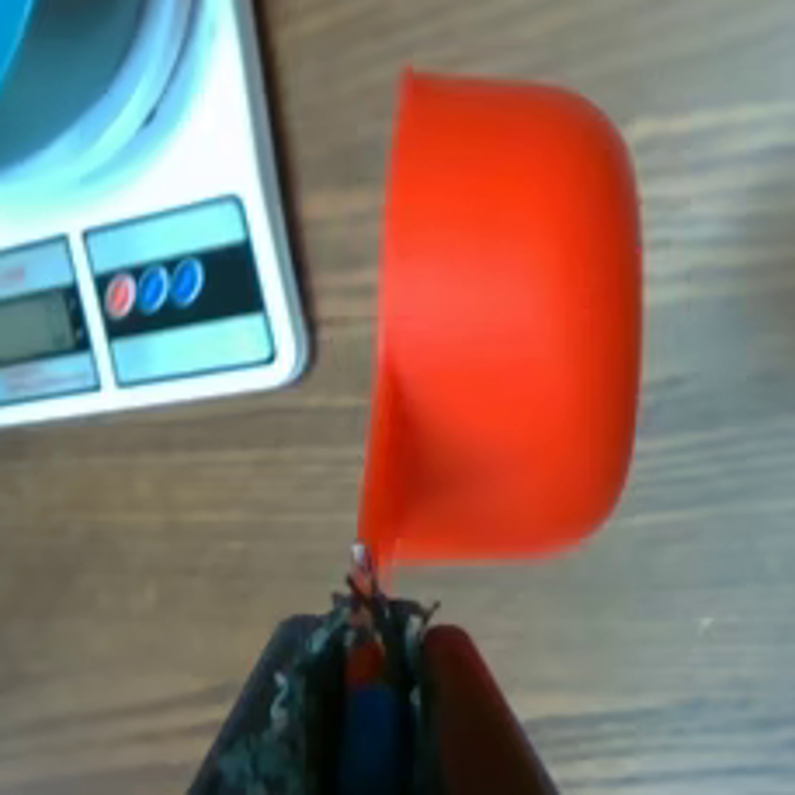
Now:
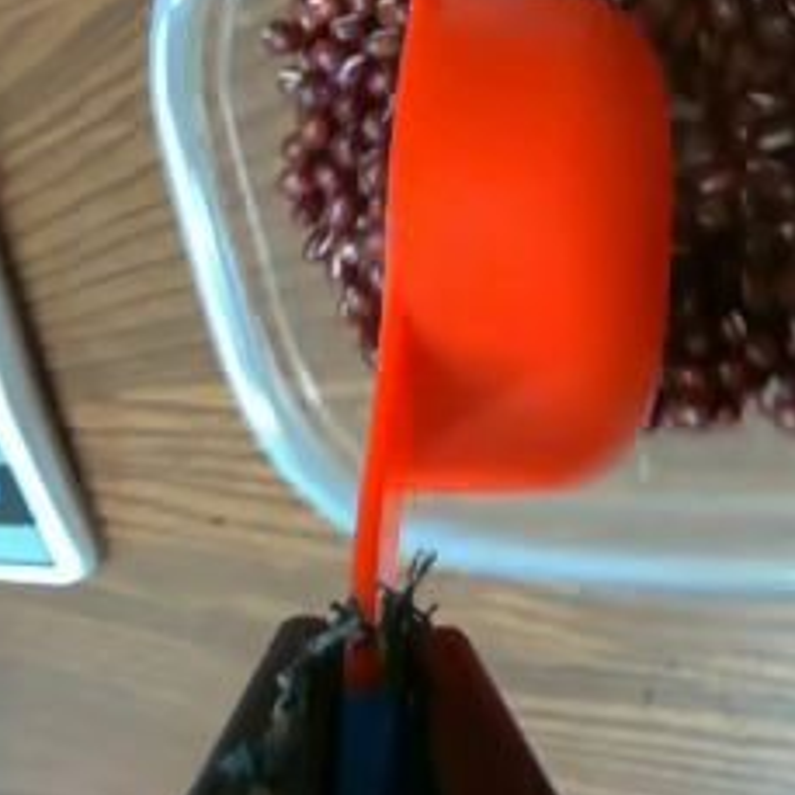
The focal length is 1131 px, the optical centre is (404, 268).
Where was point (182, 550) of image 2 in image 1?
hidden
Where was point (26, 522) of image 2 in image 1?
[246, 312]
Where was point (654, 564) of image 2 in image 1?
out of view
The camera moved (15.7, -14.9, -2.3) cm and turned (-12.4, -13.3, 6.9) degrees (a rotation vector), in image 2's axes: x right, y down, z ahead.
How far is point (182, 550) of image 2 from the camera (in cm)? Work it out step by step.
Match in image 1: hidden, so can't triangulate
Estimated depth ~ 35.8 cm
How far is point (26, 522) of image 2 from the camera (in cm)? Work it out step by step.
Match in image 1: (246, 312)
Lens distortion: small
Corrected for the turn = (246, 312) rotated by (12.4, 13.3, -6.9) degrees = (501, 68)
Shift in x = 501 - 26 = 475 px
Pixels from centre = 501 - 404 = 97 px
Depth = (focal length * move right - pixels from centre * move ahead) / shift = (1131 * 15.7 - 97 * (-2.3)) / 475 = (17756.7 - (-223.1)) / 475 = 17979.8 / 475 = 37.9 cm
